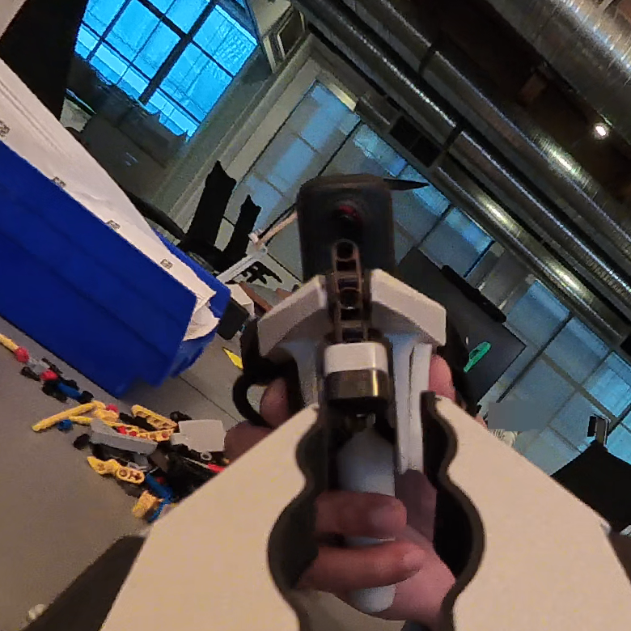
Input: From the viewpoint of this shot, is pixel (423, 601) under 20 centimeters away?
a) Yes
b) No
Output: b)
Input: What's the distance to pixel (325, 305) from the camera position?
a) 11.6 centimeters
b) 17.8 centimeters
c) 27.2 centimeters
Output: b)
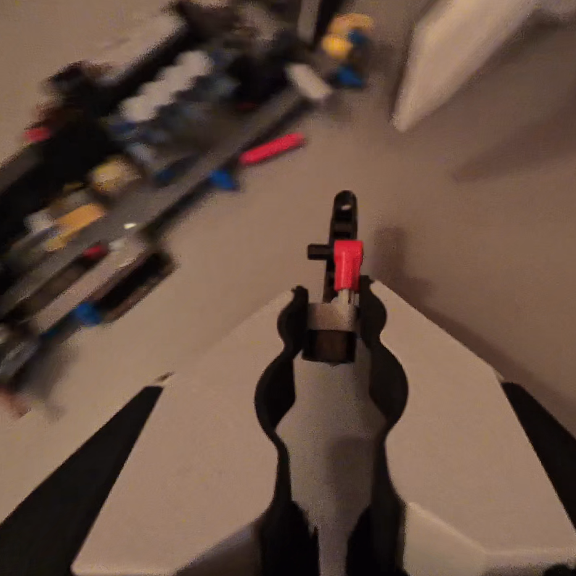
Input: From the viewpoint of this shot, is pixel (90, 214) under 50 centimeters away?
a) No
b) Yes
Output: b)
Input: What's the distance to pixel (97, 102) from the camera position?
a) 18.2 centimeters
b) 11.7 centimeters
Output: a)
